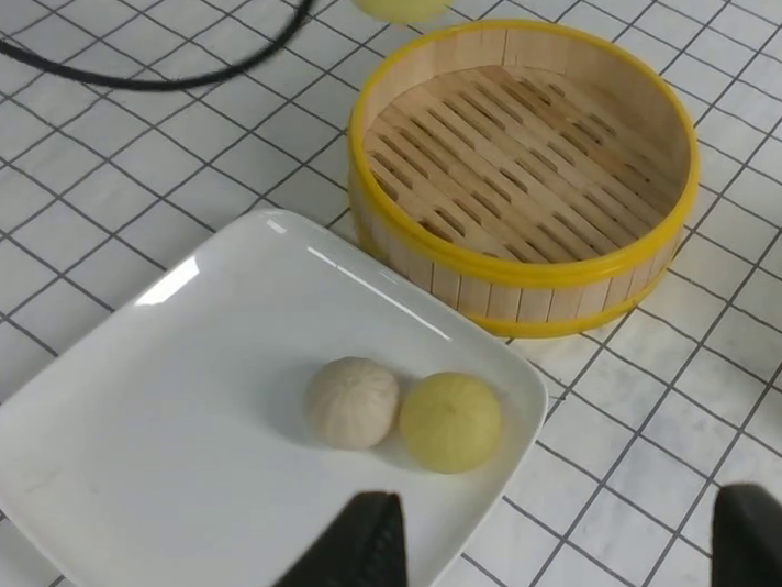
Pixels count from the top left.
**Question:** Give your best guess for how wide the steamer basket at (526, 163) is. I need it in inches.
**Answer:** About 8.9in.

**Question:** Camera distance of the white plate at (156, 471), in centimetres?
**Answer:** Somewhere near 53.5cm.

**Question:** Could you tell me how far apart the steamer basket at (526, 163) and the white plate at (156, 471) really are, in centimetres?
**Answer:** ~29.9cm

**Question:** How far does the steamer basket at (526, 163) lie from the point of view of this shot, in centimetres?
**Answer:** Close to 66.2cm.

